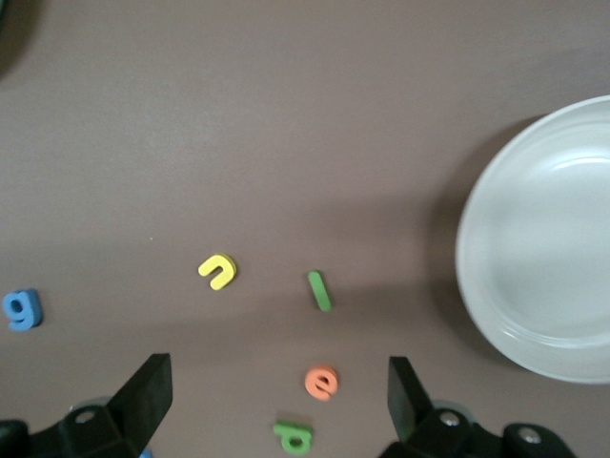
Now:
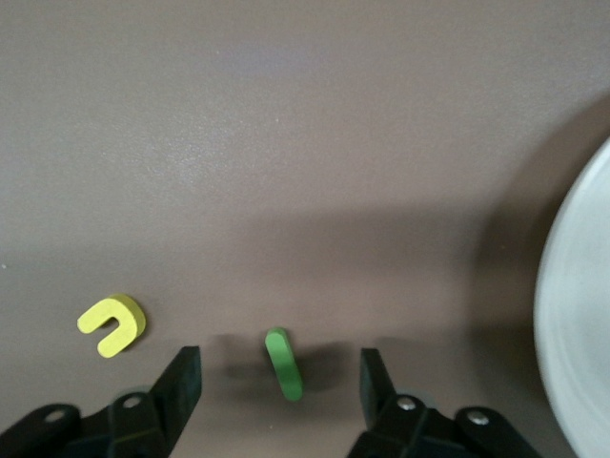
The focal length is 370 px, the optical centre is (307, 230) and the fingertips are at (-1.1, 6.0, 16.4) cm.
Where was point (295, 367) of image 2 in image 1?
[326, 292]
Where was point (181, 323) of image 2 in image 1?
[257, 269]
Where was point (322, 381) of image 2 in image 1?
[343, 300]
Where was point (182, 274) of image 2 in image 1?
[257, 240]
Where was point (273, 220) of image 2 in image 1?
[311, 207]
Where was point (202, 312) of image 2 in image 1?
[270, 262]
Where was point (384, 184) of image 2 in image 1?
[376, 185]
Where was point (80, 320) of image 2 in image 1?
[200, 268]
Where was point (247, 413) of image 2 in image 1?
[297, 320]
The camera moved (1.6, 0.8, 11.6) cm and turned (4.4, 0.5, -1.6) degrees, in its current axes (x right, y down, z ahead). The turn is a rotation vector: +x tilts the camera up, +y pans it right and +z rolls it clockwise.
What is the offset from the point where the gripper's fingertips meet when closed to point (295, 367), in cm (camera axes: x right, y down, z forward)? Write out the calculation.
In image 1: (326, 292)
Lens distortion: small
Corrected for the turn = (326, 292) rotated by (-4.4, -0.5, 1.6) degrees = (321, 322)
Parallax in y = 322 - 367 = -45 px
Pixels from centre = 322 - 230 = 92 px
Depth = (focal length * move down - pixels from centre * move ahead) / parallax = (370 * 0.8 - 92 * 11.6) / (-45) = (296 - 1067.2) / (-45) = -771.2 / (-45) = 17.1 cm
Right of the camera = (x - centre x) * depth / focal length = (295 - 307) * 17.1 / 370 = -0.6 cm
Down from the camera = (y - centre y) * depth / focal length = (367 - 230) * 17.1 / 370 = 6.3 cm
From the fingertips = (right, down, depth) - fingertips = (-0.6, 6.3, 17.1) - (-1.1, 6.0, 16.4) = (0.5, 0.3, 0.7) cm
Between the fingers? maybe
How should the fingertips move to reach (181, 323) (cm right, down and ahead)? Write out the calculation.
In image 1: (257, 269)
Lens distortion: small
Corrected for the turn = (257, 269) rotated by (-4.4, -0.5, 1.6) degrees = (252, 297)
Parallax in x = 252 - 181 = 71 px
Pixels from centre = 252 - 307 = -55 px
Depth = (focal length * move right - pixels from centre * move ahead) / parallax = (370 * 1.6 - (-55) * 11.6) / 71 = (592 - (-638)) / 71 = 1230 / 71 = 17.3 cm
Right of the camera = (x - centre x) * depth / focal length = (181 - 307) * 17.3 / 370 = -5.9 cm
Down from the camera = (y - centre y) * depth / focal length = (323 - 230) * 17.3 / 370 = 4.3 cm
From the fingertips = (right, down, depth) - fingertips = (-5.9, 4.3, 17.3) - (-1.1, 6.0, 16.4) = (-4.8, -1.7, 0.9) cm
Between the fingers? maybe
